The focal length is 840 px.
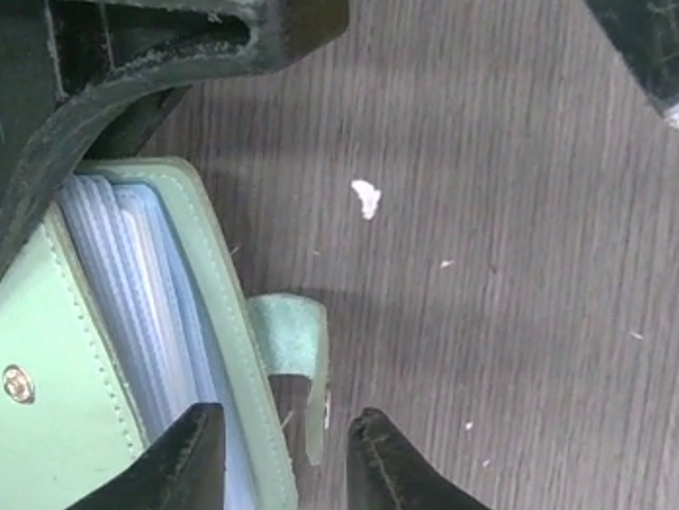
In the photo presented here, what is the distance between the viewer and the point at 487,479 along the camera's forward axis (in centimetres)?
23.0

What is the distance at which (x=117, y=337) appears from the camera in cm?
16.8

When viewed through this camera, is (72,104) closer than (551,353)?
Yes

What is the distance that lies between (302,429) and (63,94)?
0.13 meters

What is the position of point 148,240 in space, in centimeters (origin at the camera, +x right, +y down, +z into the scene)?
(-3.8, -0.3, 16.8)

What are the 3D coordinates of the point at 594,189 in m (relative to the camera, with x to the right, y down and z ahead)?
(0.066, -0.017, 0.225)

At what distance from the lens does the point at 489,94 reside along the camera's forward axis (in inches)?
8.73

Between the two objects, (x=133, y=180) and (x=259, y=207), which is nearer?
(x=133, y=180)

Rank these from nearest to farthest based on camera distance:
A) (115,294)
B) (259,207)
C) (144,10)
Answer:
(144,10)
(115,294)
(259,207)

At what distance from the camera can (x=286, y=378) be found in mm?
216

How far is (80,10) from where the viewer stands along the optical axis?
113 mm

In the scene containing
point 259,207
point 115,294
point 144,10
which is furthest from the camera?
point 259,207

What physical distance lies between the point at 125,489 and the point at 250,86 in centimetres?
13.8

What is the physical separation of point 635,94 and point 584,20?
2.3cm

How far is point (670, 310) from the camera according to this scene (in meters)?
0.23

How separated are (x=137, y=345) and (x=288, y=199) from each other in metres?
0.07

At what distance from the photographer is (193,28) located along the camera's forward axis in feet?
0.34

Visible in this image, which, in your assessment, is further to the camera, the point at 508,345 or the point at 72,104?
the point at 508,345

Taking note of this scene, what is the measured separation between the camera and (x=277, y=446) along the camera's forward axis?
189 mm

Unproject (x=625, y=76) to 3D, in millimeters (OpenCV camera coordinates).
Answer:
(73, -45, 223)

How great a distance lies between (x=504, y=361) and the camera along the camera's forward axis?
22.8cm

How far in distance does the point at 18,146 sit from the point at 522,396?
0.492 ft

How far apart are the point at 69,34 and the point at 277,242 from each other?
112 mm
